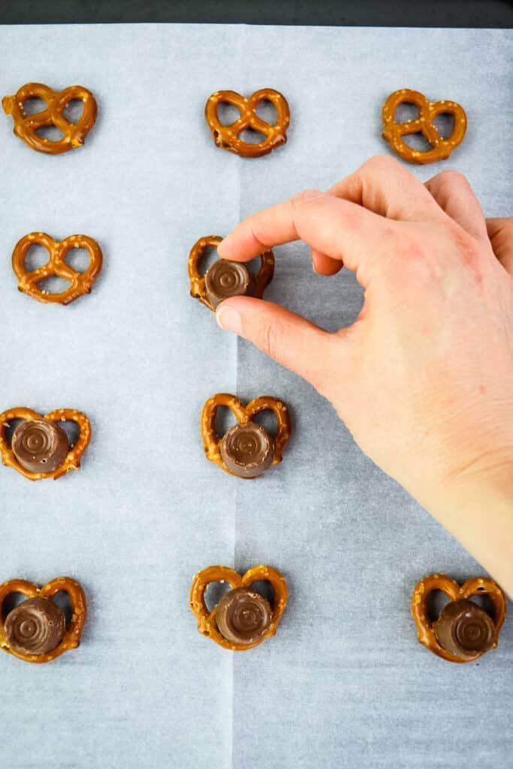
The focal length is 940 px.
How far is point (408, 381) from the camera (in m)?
0.239
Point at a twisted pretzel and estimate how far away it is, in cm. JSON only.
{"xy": [234, 583], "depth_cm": 30.3}
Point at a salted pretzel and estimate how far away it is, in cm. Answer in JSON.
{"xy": [246, 610], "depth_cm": 29.4}
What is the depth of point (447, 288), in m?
0.240
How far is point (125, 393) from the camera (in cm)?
31.6
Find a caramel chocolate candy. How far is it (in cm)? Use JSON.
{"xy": [466, 629], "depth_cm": 29.4}
